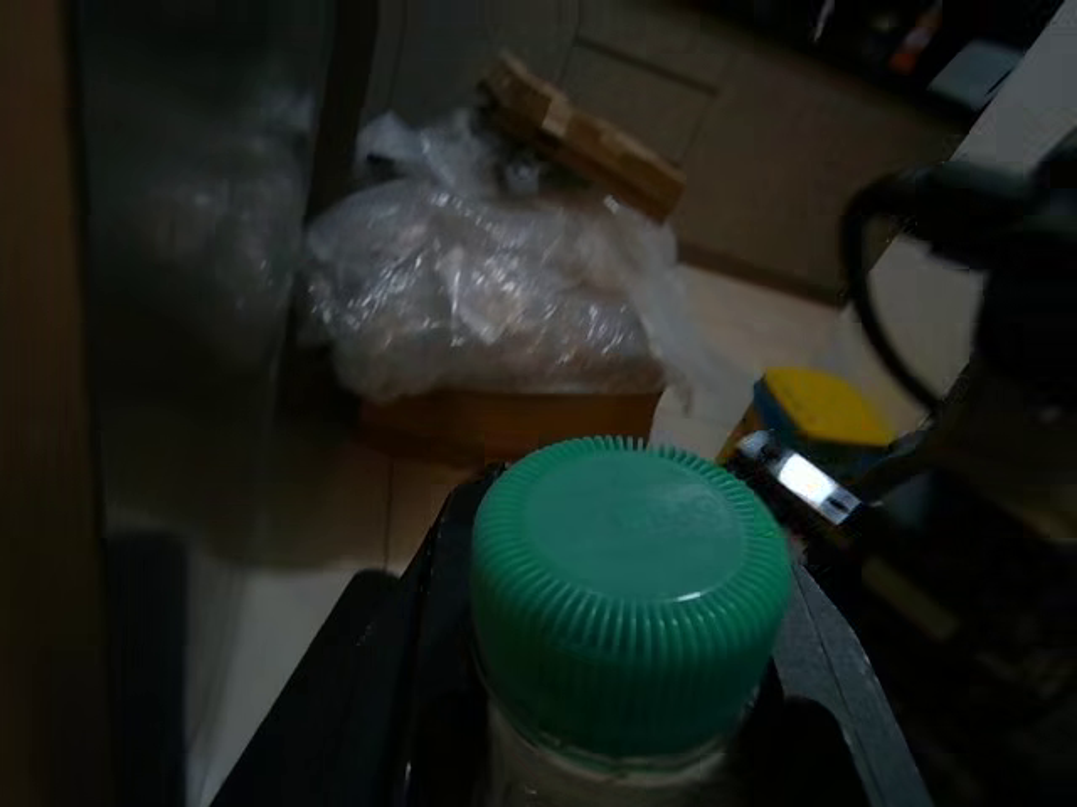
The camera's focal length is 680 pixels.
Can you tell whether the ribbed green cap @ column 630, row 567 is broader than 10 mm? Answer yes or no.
Yes.
